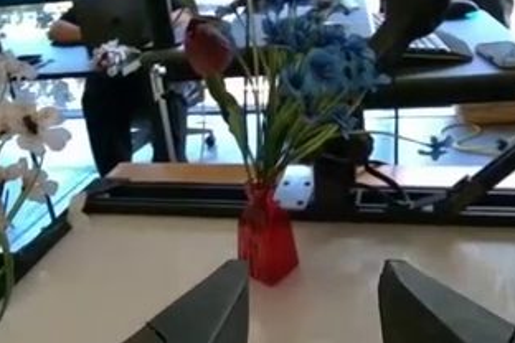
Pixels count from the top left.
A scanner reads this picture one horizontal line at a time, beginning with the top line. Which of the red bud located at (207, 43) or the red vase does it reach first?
the red bud
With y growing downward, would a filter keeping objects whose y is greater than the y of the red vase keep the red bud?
no
